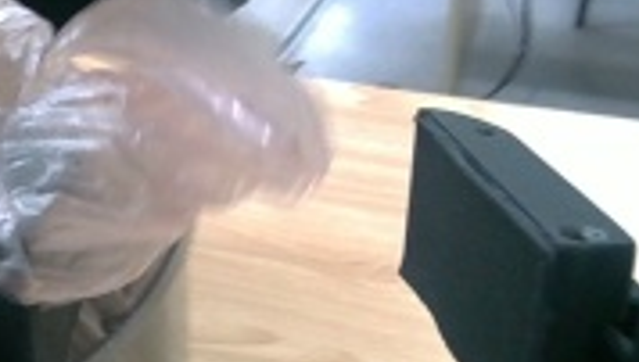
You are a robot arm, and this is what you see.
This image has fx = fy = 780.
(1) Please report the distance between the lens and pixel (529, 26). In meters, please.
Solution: About 2.154 m from the camera.
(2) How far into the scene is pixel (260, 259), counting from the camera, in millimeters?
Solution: Close to 406 mm.
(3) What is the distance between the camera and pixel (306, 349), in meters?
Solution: Roughly 0.359 m.
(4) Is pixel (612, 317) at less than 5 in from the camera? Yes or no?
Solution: yes
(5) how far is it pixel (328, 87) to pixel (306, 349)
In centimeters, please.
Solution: It comes to 24.2 cm.
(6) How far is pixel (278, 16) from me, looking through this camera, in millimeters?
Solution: Roughly 2214 mm from the viewpoint.
